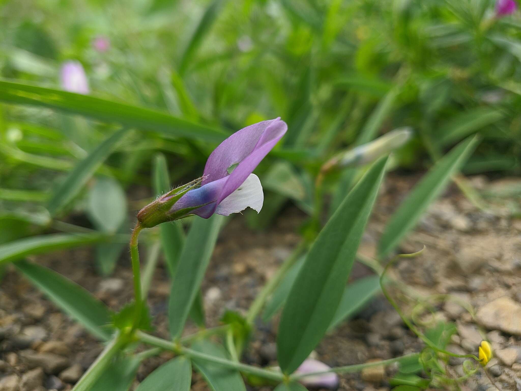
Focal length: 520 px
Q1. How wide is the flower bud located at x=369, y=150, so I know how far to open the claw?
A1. 0.3 cm

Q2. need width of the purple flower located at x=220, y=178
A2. 0.9 cm

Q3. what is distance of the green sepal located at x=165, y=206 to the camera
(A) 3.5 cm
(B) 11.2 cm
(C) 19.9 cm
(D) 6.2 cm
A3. (D)

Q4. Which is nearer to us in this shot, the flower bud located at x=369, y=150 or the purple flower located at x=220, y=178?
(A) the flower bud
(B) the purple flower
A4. (B)

